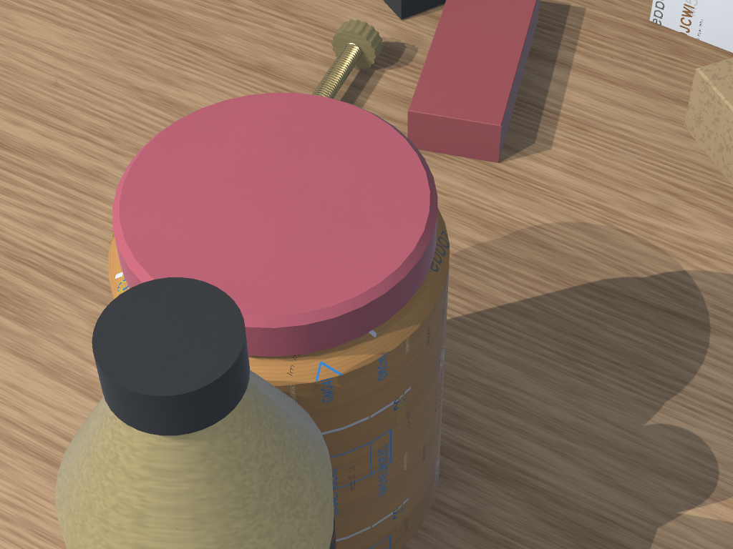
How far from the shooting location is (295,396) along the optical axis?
365mm

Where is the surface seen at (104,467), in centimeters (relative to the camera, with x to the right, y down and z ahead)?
(-5.4, 4.0, 30.7)

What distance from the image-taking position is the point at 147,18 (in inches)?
24.42

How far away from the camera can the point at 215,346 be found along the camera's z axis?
29.0 cm

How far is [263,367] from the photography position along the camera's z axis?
0.361m

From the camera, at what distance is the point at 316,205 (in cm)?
37.4

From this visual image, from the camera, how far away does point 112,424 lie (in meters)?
0.303

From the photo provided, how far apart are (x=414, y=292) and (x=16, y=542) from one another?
165 millimetres

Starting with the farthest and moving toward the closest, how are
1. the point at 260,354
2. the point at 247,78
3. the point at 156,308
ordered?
the point at 247,78
the point at 260,354
the point at 156,308

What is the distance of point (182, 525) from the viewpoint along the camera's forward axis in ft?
0.995

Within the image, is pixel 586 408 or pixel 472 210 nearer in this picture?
pixel 586 408

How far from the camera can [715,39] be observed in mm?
602

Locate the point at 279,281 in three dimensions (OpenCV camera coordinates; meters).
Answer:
(-0.021, 0.002, 0.357)

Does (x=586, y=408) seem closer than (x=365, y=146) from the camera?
No

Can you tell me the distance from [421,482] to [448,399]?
61 millimetres

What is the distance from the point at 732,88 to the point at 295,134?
217 millimetres

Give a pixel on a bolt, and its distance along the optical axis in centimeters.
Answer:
(350, 54), 58.5 centimeters

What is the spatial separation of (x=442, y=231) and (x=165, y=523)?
124 millimetres
